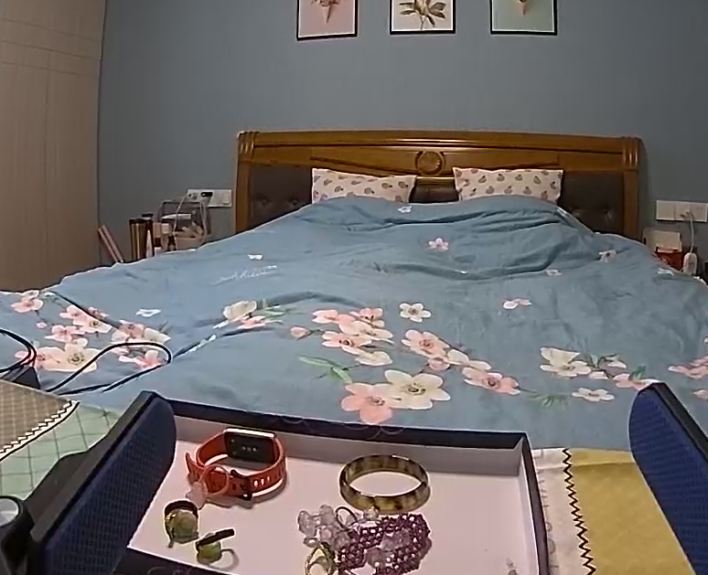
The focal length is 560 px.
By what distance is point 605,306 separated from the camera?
3.844ft

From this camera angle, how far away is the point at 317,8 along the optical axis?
241.7cm

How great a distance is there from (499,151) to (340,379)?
180.5 centimetres

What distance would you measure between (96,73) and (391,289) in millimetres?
2490

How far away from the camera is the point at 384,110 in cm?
243.6

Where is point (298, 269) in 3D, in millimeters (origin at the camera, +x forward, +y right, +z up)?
(1306, -129, 42)

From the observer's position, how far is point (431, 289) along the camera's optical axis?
126.4 centimetres

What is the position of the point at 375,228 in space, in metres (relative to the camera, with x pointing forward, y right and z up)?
(2.031, 0.077, 0.211)

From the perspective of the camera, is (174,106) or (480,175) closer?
(480,175)

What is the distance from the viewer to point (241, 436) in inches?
16.26

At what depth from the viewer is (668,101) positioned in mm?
2095

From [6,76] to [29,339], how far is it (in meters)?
1.923

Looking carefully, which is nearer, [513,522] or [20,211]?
[513,522]

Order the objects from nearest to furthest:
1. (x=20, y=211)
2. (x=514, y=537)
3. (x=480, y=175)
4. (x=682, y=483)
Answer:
(x=682, y=483) → (x=514, y=537) → (x=480, y=175) → (x=20, y=211)

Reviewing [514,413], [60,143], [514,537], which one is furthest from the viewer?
[60,143]

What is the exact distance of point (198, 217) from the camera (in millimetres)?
2758

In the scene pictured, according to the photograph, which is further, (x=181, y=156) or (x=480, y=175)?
(x=181, y=156)

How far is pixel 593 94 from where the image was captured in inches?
85.92

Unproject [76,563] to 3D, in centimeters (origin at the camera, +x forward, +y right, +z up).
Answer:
(7.2, -4.3, -4.3)

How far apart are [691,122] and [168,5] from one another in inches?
105.37

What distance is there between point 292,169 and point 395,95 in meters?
0.573

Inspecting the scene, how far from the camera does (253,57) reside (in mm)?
2546

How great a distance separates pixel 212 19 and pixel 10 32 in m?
1.047
